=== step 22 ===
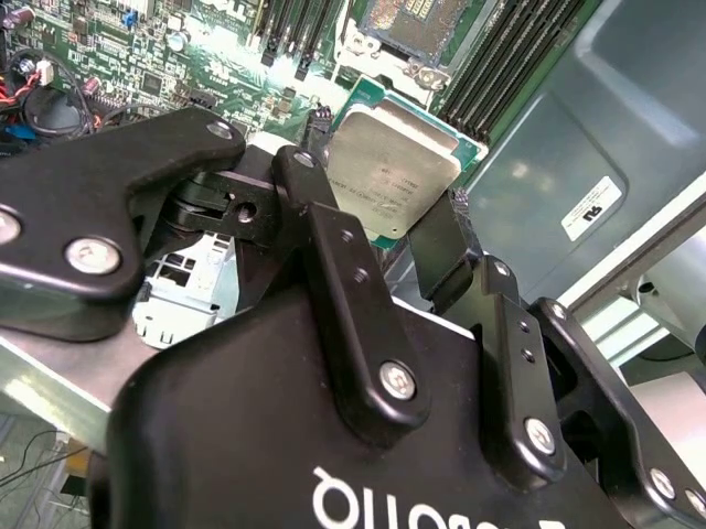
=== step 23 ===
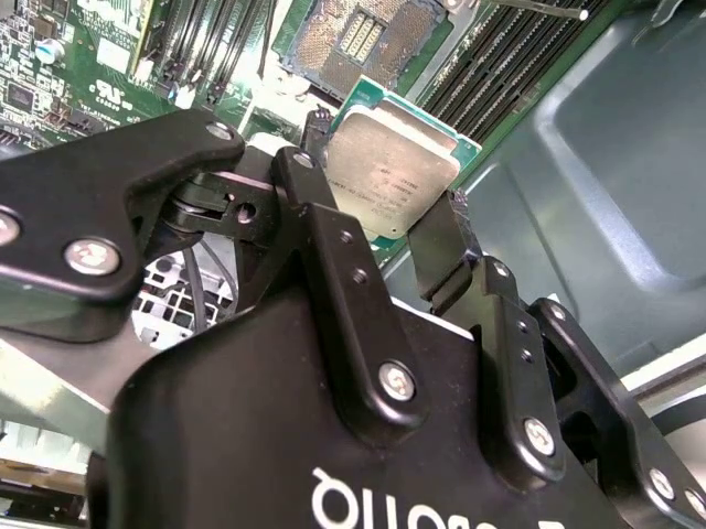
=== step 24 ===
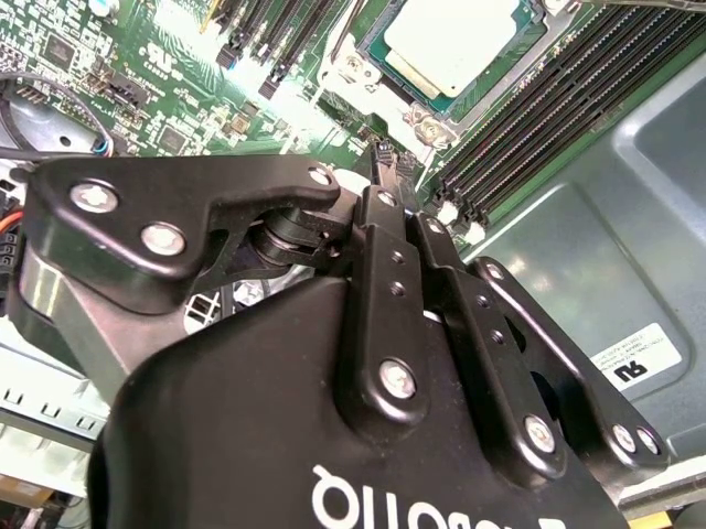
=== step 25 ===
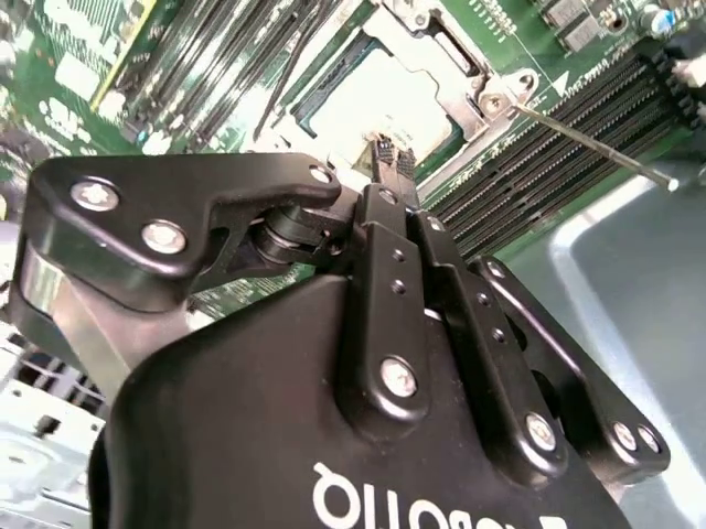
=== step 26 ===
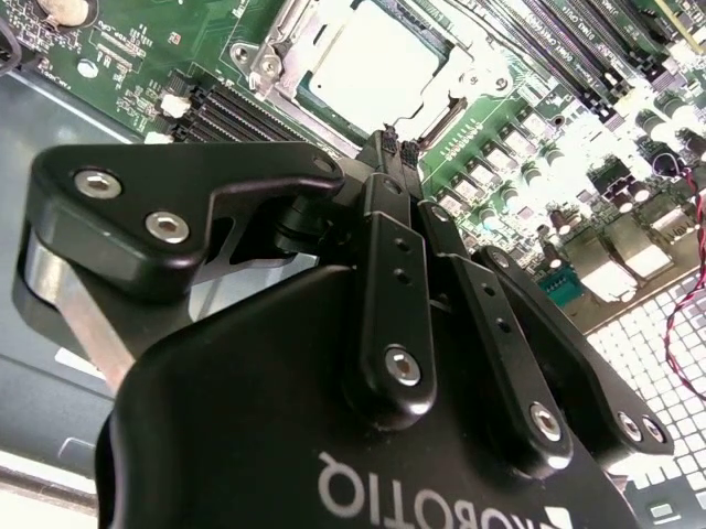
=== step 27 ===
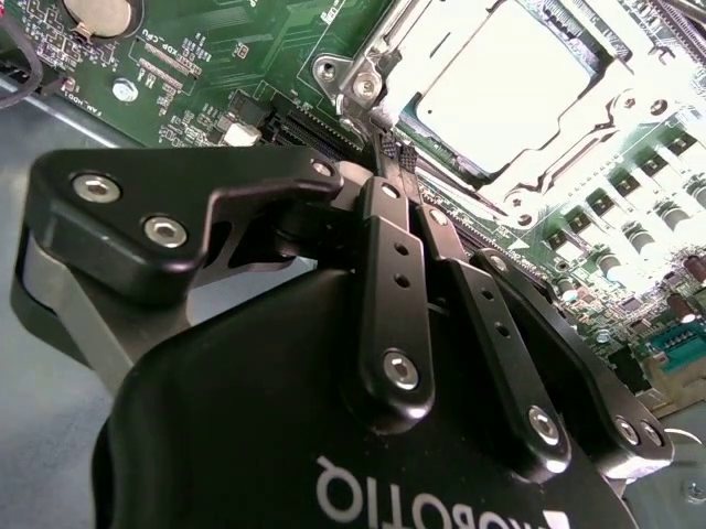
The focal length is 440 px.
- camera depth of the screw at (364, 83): 14cm
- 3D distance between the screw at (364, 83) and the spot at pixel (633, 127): 9cm
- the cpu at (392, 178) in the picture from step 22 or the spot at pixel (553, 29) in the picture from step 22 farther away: the spot at pixel (553, 29) in the picture from step 22
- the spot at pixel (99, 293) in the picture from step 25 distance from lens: 7cm
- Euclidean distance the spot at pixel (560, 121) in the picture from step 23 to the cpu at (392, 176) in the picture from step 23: 11cm
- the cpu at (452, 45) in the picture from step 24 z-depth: 18cm
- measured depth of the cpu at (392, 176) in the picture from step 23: 15cm
